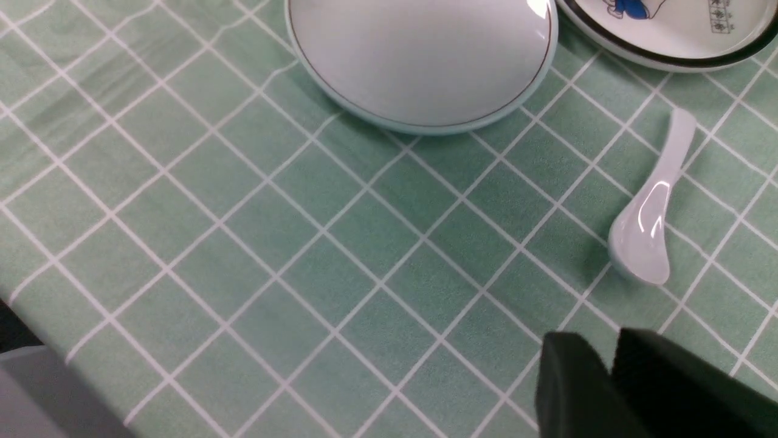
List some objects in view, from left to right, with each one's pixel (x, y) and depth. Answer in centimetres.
gray plastic object: [40, 396], 29.2 cm
green checkered tablecloth: [218, 247], 32.6 cm
white plate: [420, 67], 36.0 cm
white ceramic spoon: [637, 248], 34.1 cm
white plate: [686, 36], 40.2 cm

